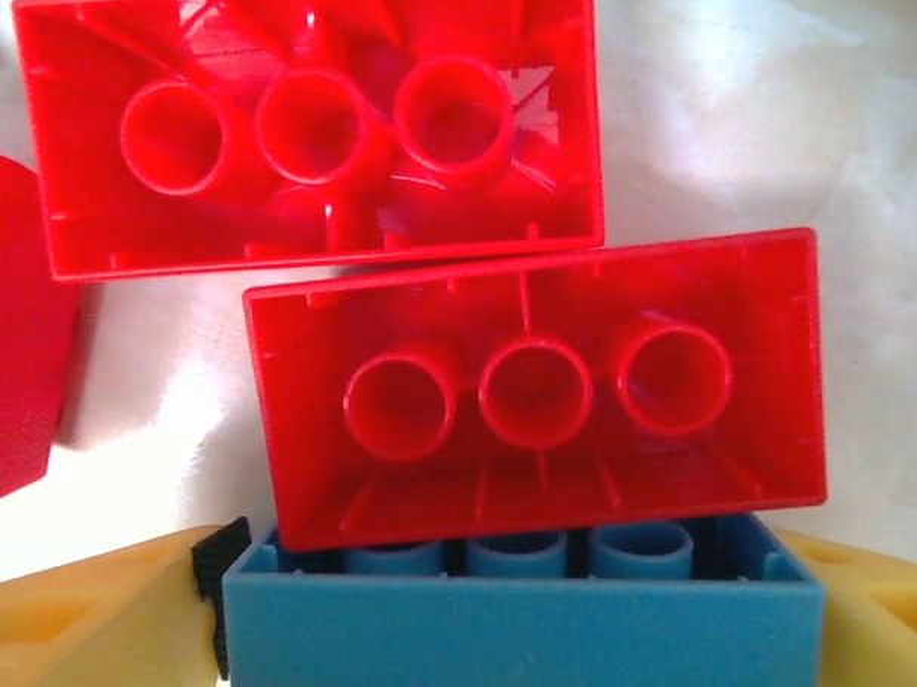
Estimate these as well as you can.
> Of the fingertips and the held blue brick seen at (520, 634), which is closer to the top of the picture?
The fingertips
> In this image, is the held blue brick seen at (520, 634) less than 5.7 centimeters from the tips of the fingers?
Yes
